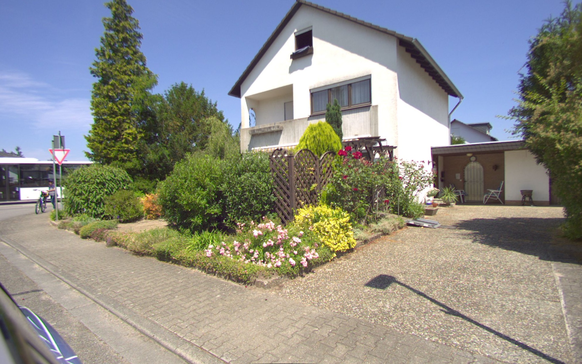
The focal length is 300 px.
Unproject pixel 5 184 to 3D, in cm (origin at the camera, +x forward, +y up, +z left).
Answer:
(2129, -23, 1978)

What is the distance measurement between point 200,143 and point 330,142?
48.5ft

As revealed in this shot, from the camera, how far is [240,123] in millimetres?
16555

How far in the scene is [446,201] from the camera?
13477mm

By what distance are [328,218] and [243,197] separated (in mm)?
1873

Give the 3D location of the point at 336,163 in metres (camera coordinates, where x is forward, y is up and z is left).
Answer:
(7.09, 0.40, -1.18)

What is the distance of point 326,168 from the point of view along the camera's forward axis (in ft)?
22.7

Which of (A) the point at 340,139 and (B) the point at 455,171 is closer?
(A) the point at 340,139

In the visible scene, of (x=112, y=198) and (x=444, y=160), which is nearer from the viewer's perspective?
(x=112, y=198)

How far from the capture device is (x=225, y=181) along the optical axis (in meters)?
6.69

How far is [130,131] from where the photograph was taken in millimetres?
17012

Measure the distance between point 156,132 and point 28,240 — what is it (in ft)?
36.7

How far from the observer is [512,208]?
1214cm

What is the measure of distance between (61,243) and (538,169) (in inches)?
683

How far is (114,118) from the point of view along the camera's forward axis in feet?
55.5

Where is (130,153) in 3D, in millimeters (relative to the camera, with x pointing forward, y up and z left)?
(17226, 1513, 8882)

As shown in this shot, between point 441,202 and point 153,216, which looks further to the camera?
point 441,202

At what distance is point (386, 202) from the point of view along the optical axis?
378 inches

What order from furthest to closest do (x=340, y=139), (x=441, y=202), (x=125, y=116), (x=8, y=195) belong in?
(x=8, y=195) > (x=125, y=116) > (x=441, y=202) > (x=340, y=139)

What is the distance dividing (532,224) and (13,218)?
19.9 metres

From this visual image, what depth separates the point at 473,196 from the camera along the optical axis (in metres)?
15.8

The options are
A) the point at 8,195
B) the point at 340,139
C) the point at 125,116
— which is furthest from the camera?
the point at 8,195

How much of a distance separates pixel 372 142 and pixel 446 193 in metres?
6.79
